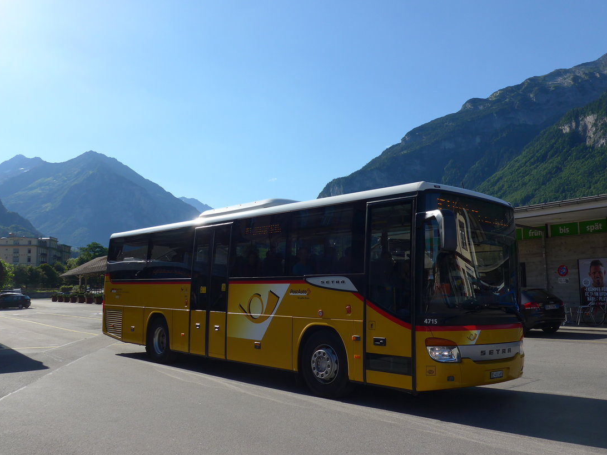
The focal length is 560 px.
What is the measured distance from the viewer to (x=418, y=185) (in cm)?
733

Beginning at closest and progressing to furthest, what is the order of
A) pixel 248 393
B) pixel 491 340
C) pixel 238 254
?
pixel 491 340 < pixel 248 393 < pixel 238 254

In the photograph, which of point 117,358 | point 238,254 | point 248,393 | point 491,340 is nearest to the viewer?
point 491,340

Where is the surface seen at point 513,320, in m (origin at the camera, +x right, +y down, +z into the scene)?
(2.83, 1.25, 7.50)

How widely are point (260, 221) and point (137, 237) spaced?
5.07 meters

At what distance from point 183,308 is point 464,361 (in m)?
6.66

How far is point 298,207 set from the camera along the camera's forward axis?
30.4 ft

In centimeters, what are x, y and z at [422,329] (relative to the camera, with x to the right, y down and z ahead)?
(148, 126, 691)

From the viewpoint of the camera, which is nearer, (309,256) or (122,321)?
(309,256)

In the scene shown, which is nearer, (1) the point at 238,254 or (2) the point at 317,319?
(2) the point at 317,319

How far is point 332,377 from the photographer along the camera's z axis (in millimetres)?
8114

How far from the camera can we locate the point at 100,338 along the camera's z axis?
19.2m

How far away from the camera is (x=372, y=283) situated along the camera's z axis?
7.61 meters

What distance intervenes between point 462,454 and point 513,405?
8.72ft

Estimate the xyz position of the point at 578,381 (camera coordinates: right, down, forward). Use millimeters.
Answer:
(4492, 2526, 9135)

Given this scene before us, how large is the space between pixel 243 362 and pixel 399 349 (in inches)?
144

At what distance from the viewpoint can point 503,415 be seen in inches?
272

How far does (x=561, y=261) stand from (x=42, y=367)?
67.3ft

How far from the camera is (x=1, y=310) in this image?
46981 millimetres

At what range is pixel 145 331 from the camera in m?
13.1

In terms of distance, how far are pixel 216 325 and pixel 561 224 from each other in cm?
1808

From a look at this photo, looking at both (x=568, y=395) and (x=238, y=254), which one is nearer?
(x=568, y=395)

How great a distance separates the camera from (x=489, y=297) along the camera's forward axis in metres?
7.27
